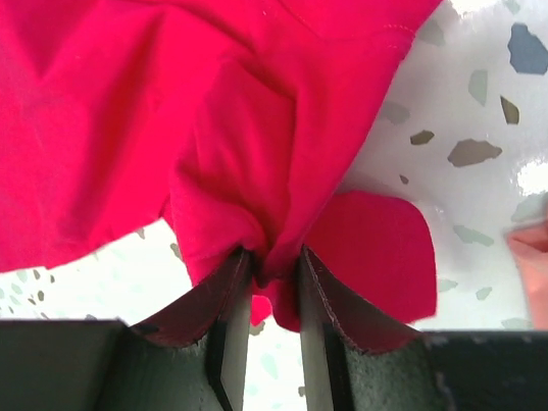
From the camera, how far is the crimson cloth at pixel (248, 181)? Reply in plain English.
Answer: Close to 162 mm.
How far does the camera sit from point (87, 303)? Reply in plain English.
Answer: About 339 mm from the camera.
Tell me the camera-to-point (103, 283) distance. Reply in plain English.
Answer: I'd say 319 mm.
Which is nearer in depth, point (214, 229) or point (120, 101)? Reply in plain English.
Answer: It looks like point (214, 229) is nearer.
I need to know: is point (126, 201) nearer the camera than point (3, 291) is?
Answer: yes
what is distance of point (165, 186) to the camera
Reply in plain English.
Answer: I'd say 249 mm.
